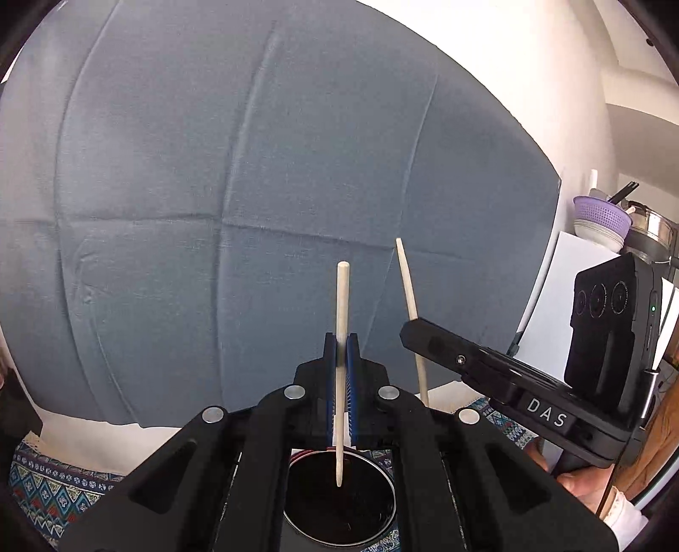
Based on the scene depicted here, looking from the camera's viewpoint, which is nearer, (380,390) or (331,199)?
(380,390)

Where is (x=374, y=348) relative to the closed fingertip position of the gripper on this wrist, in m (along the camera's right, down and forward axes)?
(0.053, 0.072, 0.247)

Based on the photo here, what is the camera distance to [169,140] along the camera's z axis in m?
0.177

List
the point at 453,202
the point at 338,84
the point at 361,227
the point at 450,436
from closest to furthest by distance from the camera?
the point at 450,436 → the point at 338,84 → the point at 361,227 → the point at 453,202

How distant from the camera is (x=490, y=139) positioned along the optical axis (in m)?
0.337

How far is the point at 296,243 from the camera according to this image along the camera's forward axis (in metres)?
0.268

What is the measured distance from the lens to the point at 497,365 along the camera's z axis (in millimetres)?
100

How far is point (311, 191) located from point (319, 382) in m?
0.212

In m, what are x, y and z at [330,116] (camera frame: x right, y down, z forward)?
(-0.008, -0.165, 0.234)

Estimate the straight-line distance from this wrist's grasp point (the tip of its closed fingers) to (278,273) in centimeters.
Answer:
15.9

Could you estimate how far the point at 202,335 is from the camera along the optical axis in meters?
0.257

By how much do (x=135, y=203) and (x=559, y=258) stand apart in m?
0.970

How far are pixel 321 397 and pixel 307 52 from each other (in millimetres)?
294

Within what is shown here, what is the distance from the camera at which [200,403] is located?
0.944 ft

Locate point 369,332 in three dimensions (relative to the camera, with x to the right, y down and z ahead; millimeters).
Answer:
(44, 79, 361)

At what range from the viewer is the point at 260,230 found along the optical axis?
0.247 meters

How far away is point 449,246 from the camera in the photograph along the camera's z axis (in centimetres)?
37.4

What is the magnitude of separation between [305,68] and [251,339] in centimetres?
30.3

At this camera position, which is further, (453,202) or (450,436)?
(453,202)

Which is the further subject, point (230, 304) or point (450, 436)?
point (230, 304)

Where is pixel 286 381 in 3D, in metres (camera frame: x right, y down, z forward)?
(-0.072, 0.143, 0.333)

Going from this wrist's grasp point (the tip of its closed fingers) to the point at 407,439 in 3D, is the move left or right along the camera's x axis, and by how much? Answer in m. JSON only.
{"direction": "right", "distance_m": 0.018}

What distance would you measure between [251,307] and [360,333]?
15.7cm

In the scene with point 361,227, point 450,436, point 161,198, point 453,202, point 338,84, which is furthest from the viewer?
point 453,202

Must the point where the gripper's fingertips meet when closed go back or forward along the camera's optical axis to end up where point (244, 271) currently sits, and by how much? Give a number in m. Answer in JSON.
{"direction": "forward", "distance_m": 0.124}

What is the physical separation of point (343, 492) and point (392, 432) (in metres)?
0.208

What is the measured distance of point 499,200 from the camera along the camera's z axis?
1.303ft
